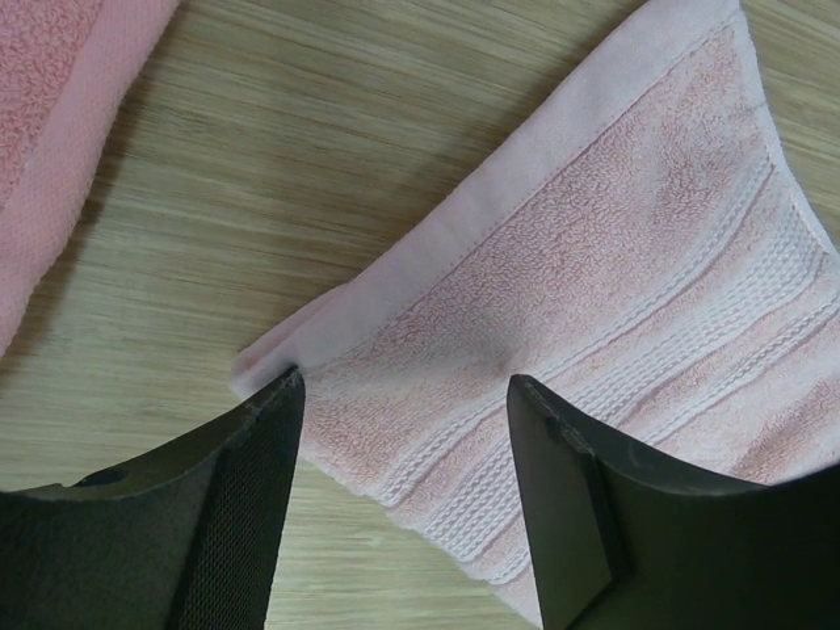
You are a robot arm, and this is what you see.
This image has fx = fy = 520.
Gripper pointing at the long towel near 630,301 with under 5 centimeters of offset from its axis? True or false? false
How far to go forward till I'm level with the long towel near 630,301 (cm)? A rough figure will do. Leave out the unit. 3
